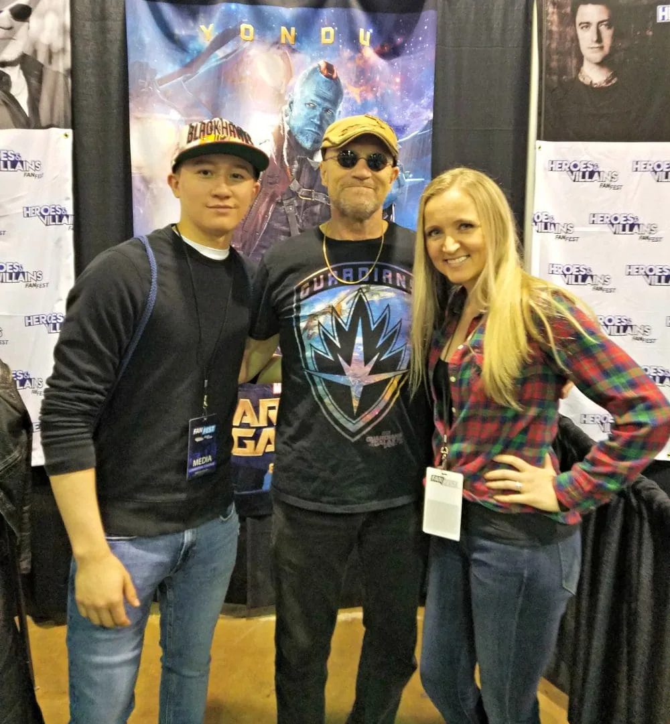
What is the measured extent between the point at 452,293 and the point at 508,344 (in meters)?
0.32

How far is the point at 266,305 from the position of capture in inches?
57.0

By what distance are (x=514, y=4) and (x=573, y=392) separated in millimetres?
1743

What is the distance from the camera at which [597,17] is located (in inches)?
88.9

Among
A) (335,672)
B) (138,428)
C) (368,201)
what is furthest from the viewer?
(335,672)

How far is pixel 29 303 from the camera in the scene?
2236 millimetres

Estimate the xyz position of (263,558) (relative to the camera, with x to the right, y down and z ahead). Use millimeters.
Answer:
(-337, 926, 2469)

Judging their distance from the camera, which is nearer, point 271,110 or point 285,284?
point 285,284

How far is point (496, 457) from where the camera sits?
1213 millimetres

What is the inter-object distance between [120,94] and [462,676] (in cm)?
249

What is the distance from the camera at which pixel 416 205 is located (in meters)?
2.41

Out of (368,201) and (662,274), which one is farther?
(662,274)

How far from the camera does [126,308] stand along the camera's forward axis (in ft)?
3.59

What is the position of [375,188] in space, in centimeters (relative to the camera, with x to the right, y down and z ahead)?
(11, -47, 141)

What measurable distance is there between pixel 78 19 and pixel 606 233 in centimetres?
243

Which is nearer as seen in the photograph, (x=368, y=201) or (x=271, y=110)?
(x=368, y=201)

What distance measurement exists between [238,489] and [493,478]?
58.0 inches

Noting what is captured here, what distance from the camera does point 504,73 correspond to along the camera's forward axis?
2348mm

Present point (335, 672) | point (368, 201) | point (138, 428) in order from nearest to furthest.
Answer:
point (138, 428) → point (368, 201) → point (335, 672)

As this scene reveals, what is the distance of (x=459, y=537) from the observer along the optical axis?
1281 mm

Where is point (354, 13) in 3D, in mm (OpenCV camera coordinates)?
(81, -1482, 2227)

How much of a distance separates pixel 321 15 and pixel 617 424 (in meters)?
2.06

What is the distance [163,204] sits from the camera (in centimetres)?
227
